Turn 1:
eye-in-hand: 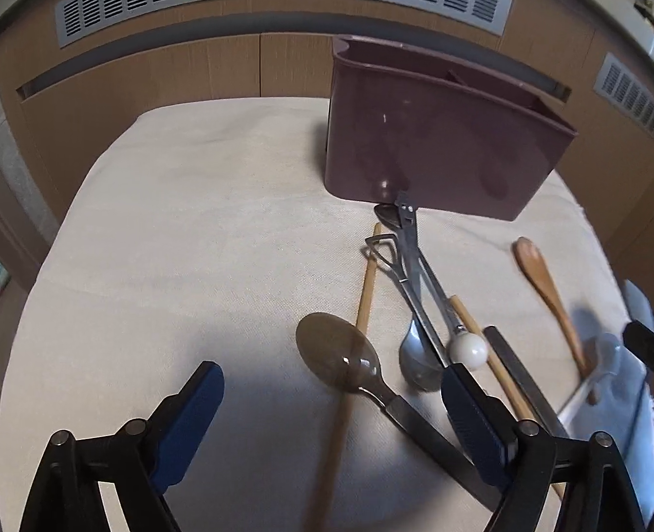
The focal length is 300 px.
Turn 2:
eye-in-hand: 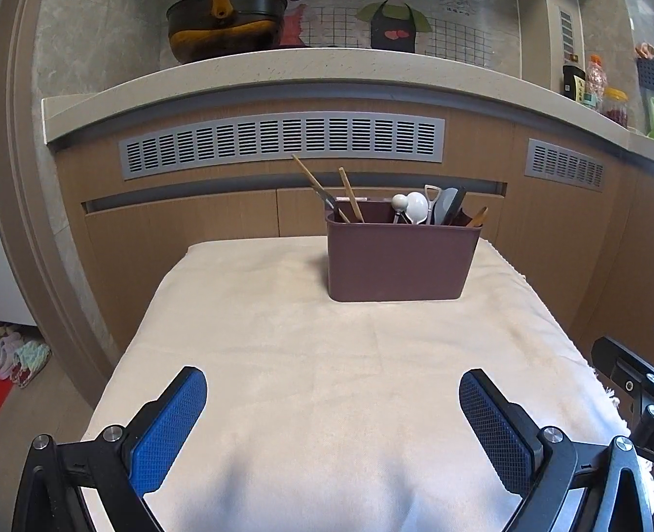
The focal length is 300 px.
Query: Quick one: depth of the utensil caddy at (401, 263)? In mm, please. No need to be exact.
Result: 338 millimeters
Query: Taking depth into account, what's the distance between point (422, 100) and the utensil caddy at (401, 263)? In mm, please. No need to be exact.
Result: 302 millimeters
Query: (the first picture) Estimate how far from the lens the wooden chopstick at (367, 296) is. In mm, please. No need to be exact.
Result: 172 millimeters
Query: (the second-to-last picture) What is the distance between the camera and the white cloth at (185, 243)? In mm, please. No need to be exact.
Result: 183 millimeters
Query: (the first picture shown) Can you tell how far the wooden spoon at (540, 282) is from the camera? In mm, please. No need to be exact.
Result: 186 millimeters
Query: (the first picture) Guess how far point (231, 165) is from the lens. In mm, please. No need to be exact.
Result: 235 millimeters
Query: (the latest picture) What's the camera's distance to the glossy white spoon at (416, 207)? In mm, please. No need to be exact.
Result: 372 millimeters
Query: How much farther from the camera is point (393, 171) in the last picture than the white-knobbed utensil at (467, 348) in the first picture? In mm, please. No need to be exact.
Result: 350 millimeters
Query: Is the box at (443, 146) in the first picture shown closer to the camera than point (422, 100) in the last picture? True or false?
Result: true
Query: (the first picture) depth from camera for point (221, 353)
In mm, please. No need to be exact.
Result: 144 millimeters
